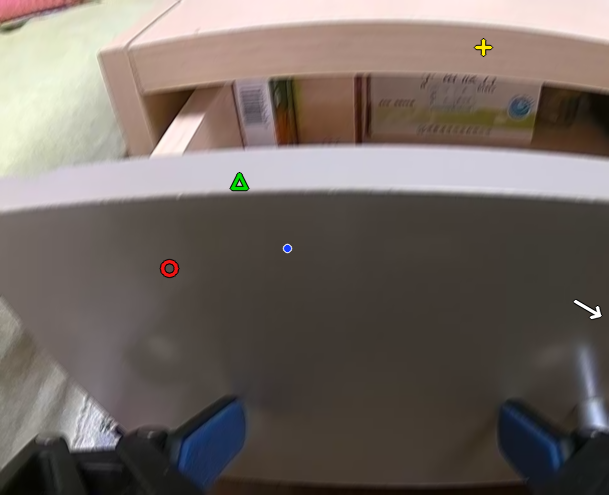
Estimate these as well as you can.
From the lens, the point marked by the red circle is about 4.5 inches away.
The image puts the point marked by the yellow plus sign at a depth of 6.6 inches.
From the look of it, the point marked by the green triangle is 3.9 inches from the camera.
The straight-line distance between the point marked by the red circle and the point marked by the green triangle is 1.2 inches.
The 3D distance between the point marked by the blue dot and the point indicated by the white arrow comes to 3.1 inches.
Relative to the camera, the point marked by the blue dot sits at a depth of 4.1 inches.
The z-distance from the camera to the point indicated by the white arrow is 4.1 inches.
